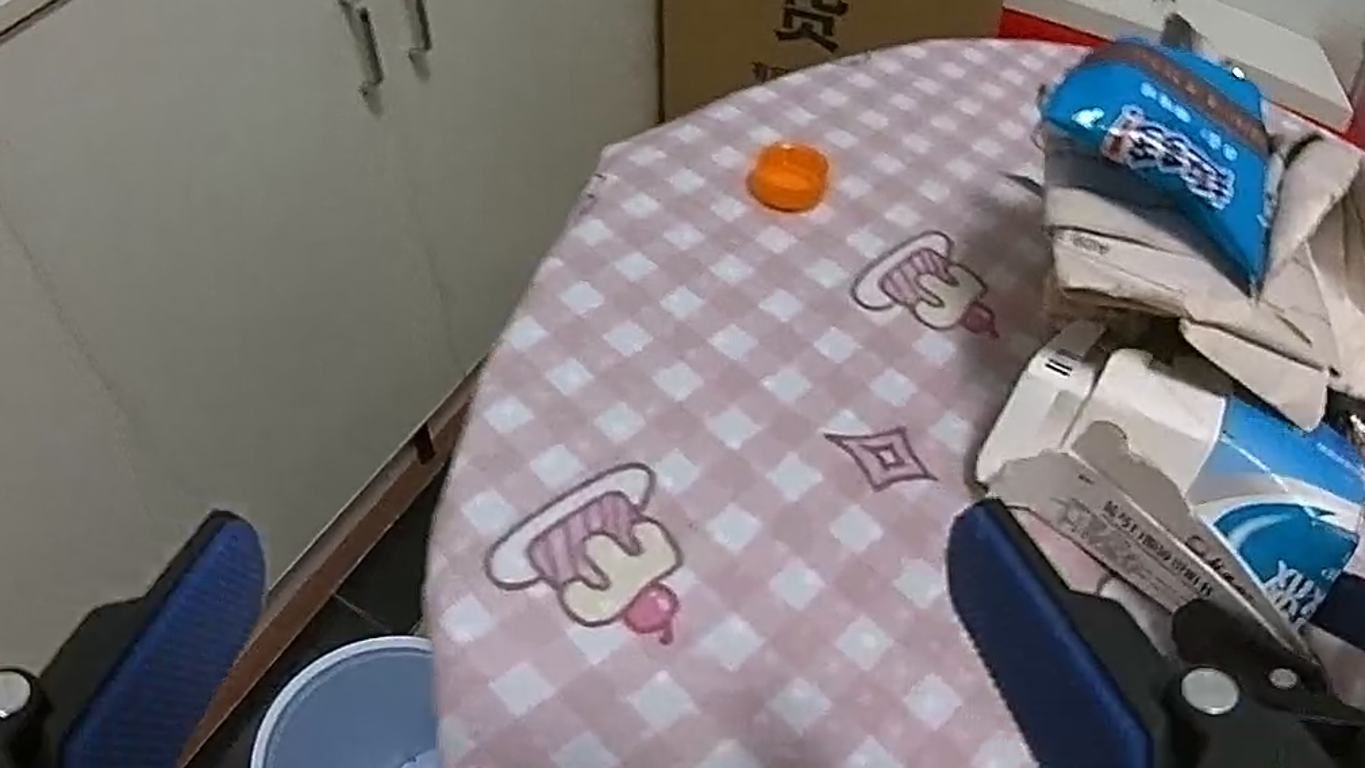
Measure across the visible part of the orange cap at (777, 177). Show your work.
Physical size ≈ 3.3 cm
Endpoints: (746, 177), (829, 177)
Size in pixels = 829 - 746 = 83 px
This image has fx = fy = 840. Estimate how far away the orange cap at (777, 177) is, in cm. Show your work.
Distance from the camera = focal length * physical size / size in pixels = 840 * 3.3 / 83 = 33.4 cm
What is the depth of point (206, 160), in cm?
61.7
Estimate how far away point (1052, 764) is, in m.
0.071
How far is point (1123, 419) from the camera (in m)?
0.191
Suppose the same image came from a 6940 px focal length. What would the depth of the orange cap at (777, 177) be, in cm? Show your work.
Distance from the camera = focal length * physical size / size in pixels = 6940 * 3.3 / 83 = 275.9 cm
